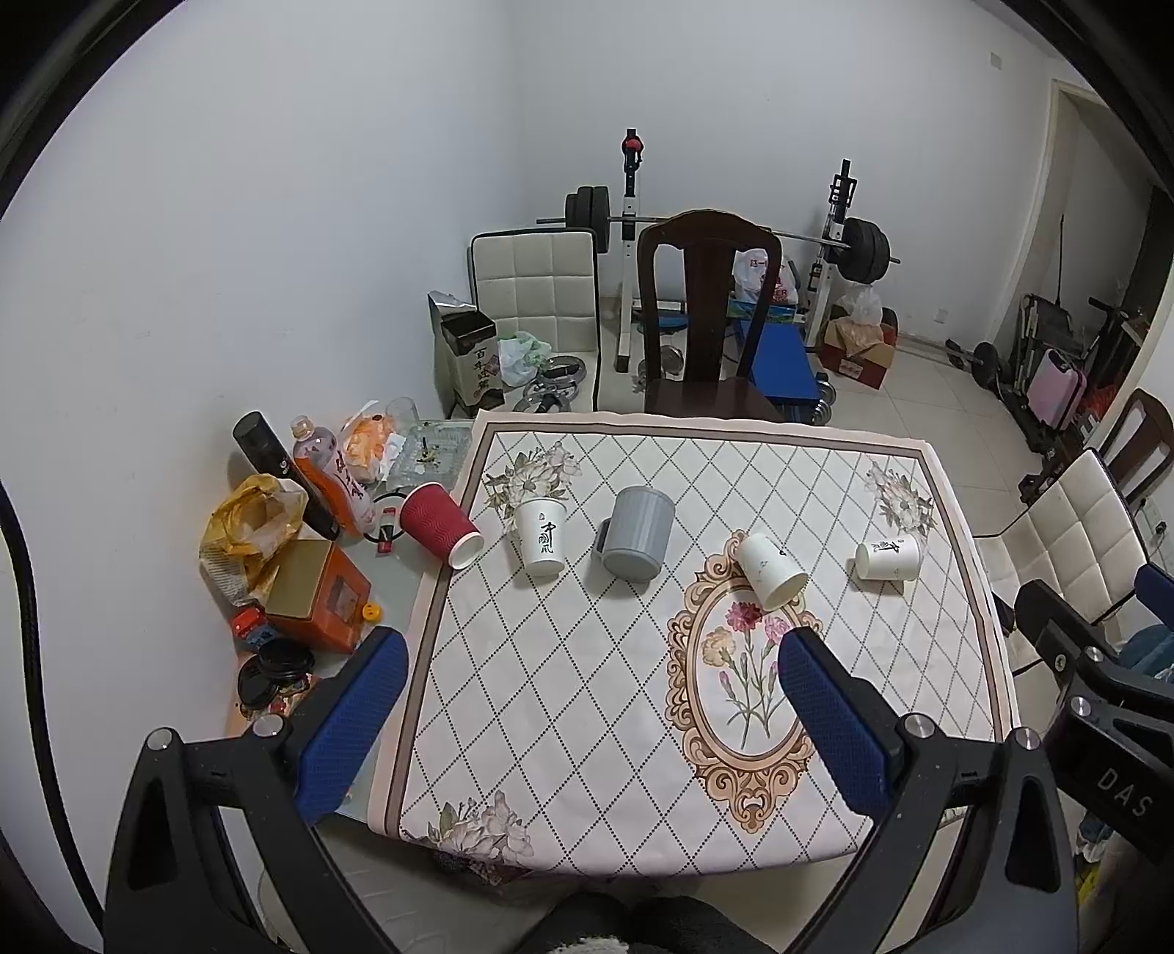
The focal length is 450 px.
Q: Is less or more of the black flask found on the photo's left half than on its right half?
A: more
Q: If this photo were printed on thin paper and viewed through the back against a light, would the white paper cup at (542, 536) appear to the right or left of the black flask?
A: left
Q: To put the grey mug on the opposite side of the orange bottle at (331, 469) in the camera's view, should it be moved right or left?
A: left
Q: Would panning the wrist camera slightly right bring the yellow bag at (249, 529) nearer the image centre?
A: no
